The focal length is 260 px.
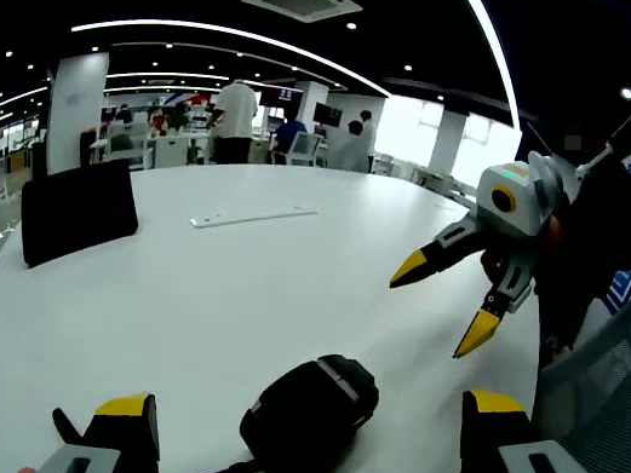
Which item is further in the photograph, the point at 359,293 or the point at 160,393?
the point at 359,293

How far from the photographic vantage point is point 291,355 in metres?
0.227

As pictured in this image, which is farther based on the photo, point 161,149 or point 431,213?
point 161,149

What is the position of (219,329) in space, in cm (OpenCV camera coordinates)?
(-9.8, 9.2, 23.6)

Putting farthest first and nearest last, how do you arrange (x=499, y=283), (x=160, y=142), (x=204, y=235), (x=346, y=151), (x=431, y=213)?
(x=160, y=142)
(x=346, y=151)
(x=431, y=213)
(x=204, y=235)
(x=499, y=283)

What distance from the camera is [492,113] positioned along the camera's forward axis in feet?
12.966

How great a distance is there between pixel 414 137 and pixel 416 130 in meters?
0.186

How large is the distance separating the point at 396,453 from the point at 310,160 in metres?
3.103

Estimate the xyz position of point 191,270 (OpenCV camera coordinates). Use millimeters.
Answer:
(-165, 41, 315)

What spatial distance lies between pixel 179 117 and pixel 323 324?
360.0 centimetres

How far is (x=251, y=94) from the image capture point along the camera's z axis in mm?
2436

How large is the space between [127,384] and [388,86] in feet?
21.611

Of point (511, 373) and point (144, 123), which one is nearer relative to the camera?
point (511, 373)

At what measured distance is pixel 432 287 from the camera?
1.350 feet

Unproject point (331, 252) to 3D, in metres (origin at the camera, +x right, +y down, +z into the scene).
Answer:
(0.027, 0.027, 0.450)

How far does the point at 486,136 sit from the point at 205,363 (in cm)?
585.3

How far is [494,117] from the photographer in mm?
3978

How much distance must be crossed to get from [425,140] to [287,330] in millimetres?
6000

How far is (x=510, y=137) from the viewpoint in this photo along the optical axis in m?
3.827

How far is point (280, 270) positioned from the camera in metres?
0.361

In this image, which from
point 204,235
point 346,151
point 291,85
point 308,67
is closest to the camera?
point 204,235

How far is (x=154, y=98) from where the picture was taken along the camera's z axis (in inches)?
183.16

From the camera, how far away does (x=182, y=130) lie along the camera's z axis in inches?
113.92
